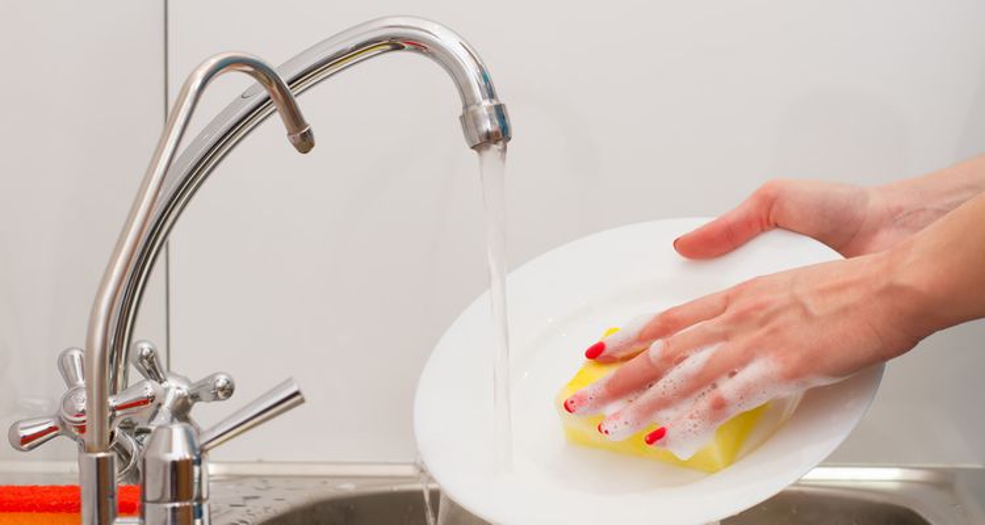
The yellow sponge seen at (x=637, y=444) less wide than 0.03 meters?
no

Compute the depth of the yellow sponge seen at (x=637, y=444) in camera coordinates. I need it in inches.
32.2 inches

